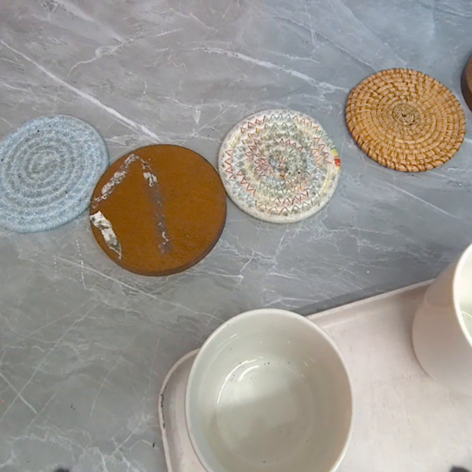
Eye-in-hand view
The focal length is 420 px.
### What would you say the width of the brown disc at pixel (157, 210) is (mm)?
109 millimeters.

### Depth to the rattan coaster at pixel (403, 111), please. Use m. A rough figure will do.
0.39 meters.

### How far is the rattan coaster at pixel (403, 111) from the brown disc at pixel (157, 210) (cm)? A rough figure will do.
24 centimeters.

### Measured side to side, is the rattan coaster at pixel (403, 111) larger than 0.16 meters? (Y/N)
N.

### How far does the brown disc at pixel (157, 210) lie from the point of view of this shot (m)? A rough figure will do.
0.34 meters.

